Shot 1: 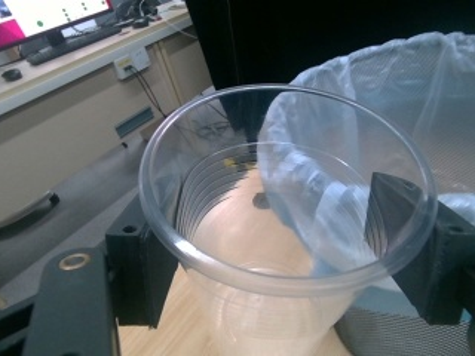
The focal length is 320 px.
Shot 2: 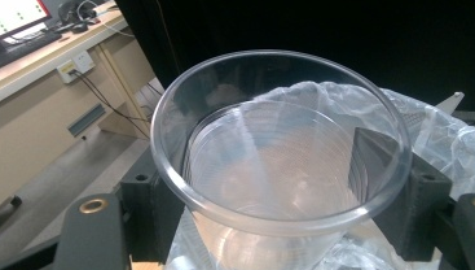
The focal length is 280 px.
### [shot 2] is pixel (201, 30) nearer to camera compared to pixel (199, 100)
nope

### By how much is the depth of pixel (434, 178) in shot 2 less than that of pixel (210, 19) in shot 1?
133 cm

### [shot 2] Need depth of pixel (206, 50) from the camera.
around 158 cm

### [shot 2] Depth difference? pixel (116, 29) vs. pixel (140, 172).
around 142 cm

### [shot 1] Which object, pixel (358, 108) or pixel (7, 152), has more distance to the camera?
pixel (7, 152)

